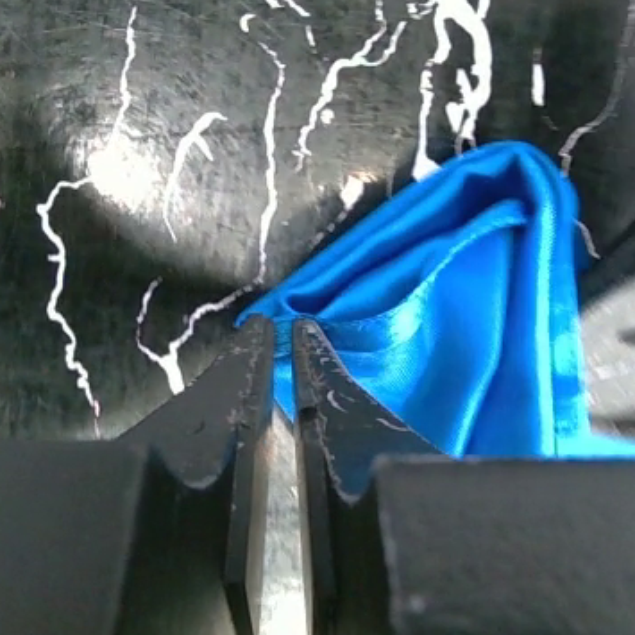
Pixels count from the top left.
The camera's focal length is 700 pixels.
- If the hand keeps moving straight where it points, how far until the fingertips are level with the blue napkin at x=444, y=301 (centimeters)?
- 1.0cm
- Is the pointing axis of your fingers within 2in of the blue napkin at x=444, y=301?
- Yep
